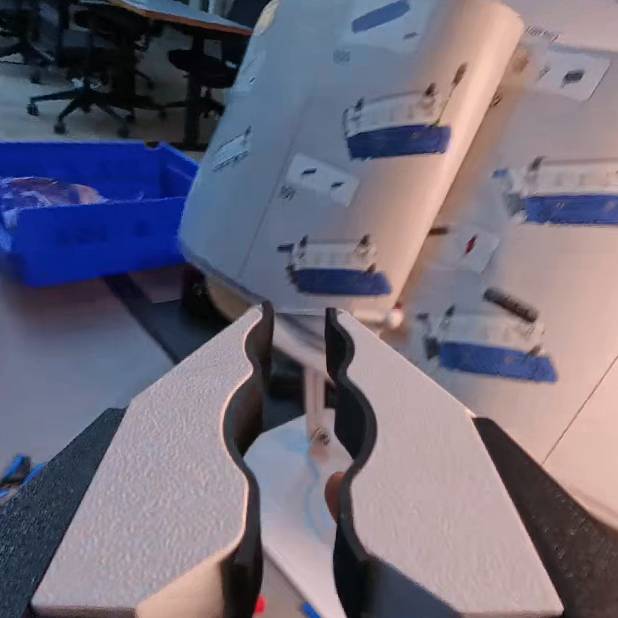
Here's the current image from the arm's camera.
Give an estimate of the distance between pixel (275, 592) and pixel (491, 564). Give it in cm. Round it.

About 32 cm, straight-line.

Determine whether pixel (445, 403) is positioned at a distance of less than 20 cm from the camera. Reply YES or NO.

YES

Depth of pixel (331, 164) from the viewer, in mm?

It's roughly 305 mm from the lens.

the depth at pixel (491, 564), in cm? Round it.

It's about 7 cm away.

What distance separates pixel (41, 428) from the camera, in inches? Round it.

Roughly 17 in.

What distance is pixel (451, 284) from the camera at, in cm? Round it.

I'd estimate 27 cm.

